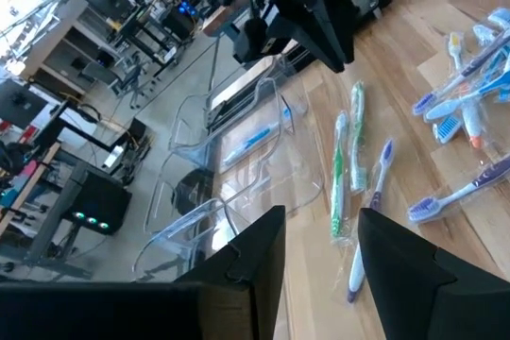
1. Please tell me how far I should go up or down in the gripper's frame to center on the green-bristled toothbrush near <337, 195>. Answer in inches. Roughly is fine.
down 4
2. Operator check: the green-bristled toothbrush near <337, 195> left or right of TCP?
right
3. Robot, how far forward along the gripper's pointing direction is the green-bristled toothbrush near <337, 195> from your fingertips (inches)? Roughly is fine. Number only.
10
